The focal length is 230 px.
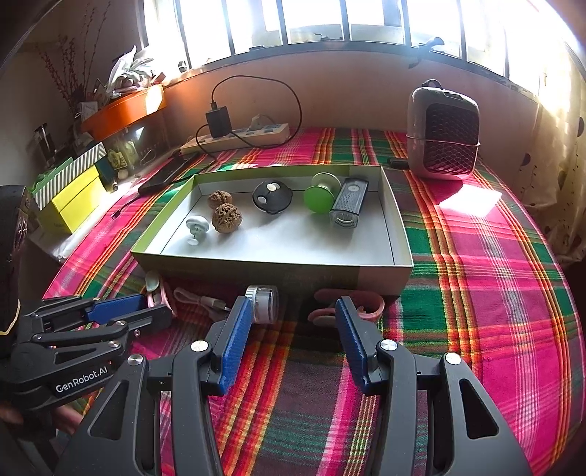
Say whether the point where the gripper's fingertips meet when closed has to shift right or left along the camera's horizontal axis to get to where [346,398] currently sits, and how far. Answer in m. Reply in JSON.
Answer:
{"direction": "right", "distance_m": 0.032}

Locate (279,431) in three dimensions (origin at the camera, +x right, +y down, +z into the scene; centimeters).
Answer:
(-0.7, 10.9, 10.0)

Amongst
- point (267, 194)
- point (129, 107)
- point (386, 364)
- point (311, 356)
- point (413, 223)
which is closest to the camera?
point (386, 364)

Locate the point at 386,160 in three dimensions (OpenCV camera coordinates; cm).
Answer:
(15.5, -13.9, 32.5)

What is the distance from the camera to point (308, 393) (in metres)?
0.116

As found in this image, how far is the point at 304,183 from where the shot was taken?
0.259m

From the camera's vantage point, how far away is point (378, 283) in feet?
0.478

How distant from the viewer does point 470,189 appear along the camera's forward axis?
0.247 m

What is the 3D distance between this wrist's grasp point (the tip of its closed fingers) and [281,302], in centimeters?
3.8

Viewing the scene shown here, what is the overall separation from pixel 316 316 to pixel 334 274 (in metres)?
0.030

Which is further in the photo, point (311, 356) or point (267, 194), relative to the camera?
point (267, 194)

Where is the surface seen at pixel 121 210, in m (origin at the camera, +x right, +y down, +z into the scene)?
(-0.302, -0.062, 0.313)

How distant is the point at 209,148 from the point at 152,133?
0.773 feet

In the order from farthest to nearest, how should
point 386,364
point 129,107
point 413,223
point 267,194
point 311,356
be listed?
1. point 129,107
2. point 267,194
3. point 413,223
4. point 311,356
5. point 386,364

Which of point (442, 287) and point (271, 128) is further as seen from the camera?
point (271, 128)

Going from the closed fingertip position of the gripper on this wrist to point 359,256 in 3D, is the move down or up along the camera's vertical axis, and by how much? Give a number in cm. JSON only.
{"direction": "up", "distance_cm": 2.8}

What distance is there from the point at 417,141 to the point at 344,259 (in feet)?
0.645

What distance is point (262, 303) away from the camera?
0.455 ft

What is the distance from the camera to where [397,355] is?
0.069m

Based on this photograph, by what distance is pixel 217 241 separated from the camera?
223mm

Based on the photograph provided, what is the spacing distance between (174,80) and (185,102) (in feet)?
0.284

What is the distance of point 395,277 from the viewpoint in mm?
139

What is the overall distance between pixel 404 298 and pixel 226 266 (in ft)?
0.446

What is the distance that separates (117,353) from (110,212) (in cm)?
39.3

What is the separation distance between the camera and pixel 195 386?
0.182ft

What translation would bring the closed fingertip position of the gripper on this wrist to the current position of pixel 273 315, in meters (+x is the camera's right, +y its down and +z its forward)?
(-0.013, 0.009, 0.014)

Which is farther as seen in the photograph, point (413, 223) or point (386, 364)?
point (413, 223)
